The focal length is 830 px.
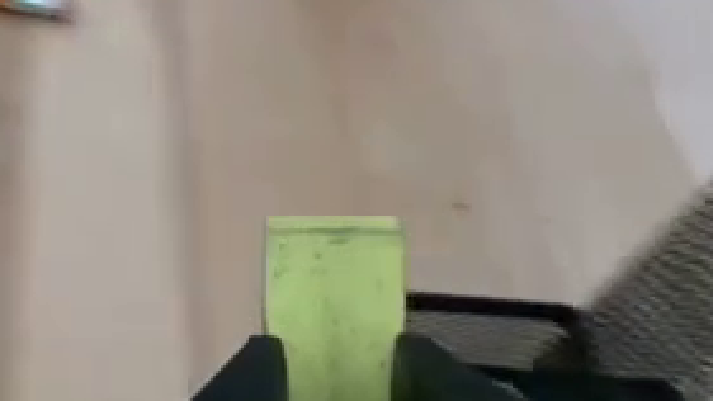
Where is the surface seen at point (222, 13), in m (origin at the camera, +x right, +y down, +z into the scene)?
(-0.047, -0.063, 0.279)

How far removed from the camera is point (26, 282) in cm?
19.0

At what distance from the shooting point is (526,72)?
31.8 centimetres

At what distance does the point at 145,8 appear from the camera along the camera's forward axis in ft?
0.876

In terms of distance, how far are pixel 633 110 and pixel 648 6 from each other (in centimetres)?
7.9

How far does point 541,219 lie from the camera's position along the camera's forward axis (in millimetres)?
271

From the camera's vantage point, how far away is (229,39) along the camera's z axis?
0.892 feet

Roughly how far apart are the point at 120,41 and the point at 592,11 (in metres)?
0.206

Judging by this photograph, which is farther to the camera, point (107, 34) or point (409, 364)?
point (107, 34)

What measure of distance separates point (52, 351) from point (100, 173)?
2.21 inches

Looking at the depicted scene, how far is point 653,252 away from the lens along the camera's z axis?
170 mm

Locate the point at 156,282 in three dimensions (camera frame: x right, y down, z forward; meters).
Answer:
(-0.051, 0.021, 0.204)

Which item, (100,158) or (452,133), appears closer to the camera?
(100,158)

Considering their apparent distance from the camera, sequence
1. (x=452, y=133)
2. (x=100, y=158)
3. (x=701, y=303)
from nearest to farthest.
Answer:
(x=701, y=303) < (x=100, y=158) < (x=452, y=133)

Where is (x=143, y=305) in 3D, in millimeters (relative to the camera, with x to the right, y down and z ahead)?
(-53, 26, 198)

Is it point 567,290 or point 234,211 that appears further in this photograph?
point 567,290

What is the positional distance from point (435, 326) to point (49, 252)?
0.314 feet

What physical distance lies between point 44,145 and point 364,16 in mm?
135

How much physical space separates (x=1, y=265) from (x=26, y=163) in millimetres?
33

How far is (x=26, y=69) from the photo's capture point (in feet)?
0.762

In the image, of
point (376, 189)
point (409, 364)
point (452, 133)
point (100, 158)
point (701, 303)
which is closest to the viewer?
point (409, 364)

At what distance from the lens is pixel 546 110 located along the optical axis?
308mm

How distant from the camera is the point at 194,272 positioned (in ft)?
0.688
